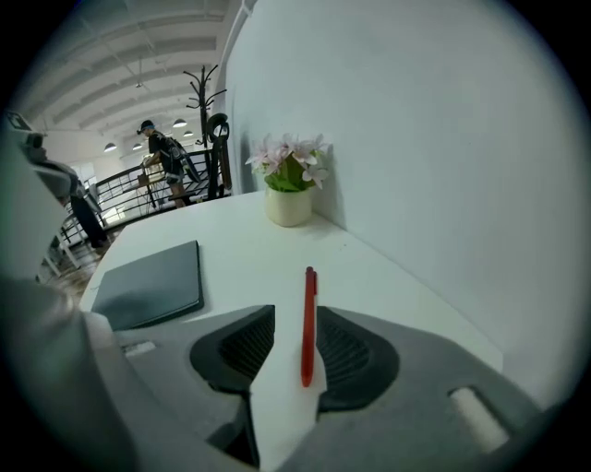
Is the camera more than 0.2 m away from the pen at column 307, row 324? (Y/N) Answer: N
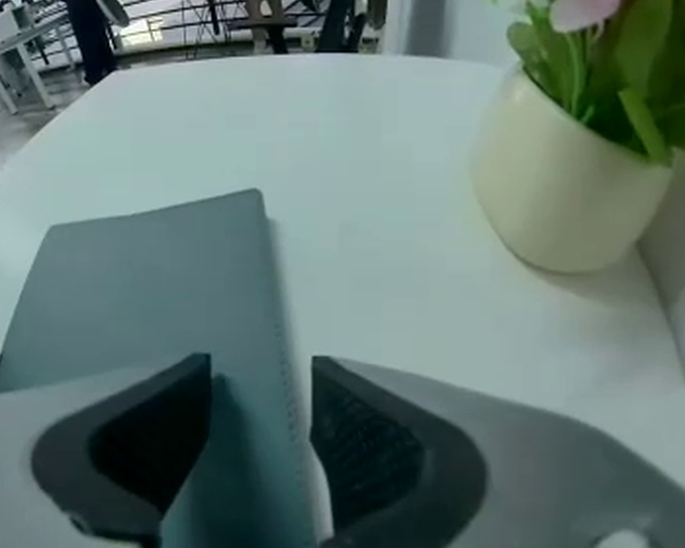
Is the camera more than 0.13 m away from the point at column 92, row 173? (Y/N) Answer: Y
